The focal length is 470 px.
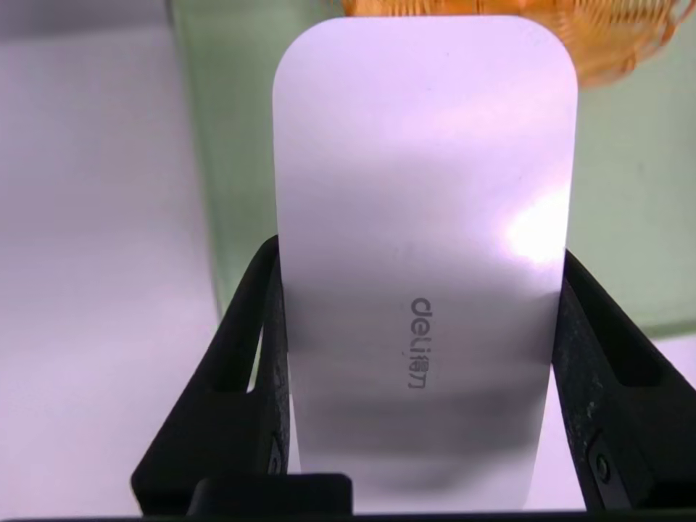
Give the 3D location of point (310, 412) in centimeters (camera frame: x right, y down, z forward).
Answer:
(-1.0, 4.0, 12.4)

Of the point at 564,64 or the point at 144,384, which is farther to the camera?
the point at 144,384

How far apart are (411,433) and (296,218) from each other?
6.4 centimetres

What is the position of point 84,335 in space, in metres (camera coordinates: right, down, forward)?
(-0.159, 0.045, 0.292)

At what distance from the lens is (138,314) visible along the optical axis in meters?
0.29

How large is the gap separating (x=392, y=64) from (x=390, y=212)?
1.24 inches

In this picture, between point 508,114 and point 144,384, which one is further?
point 144,384

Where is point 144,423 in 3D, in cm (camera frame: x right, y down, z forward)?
(-12.7, 10.2, 29.9)

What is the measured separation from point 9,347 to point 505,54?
322 mm

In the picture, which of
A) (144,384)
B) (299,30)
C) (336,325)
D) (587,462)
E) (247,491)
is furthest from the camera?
(144,384)

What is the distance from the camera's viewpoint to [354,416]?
12.3cm

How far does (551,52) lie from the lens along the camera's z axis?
0.09m

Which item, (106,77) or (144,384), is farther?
(144,384)

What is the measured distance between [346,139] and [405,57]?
21mm

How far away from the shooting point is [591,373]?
89 mm

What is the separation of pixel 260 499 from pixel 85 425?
289 mm

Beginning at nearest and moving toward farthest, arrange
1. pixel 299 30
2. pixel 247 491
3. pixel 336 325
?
pixel 247 491
pixel 336 325
pixel 299 30

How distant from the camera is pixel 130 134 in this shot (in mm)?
280

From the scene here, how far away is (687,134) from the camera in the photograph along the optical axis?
0.942 feet

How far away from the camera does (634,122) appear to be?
0.29 metres

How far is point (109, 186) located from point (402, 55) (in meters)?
0.24

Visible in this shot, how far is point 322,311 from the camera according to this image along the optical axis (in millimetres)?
116

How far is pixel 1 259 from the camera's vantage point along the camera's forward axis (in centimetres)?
28.6
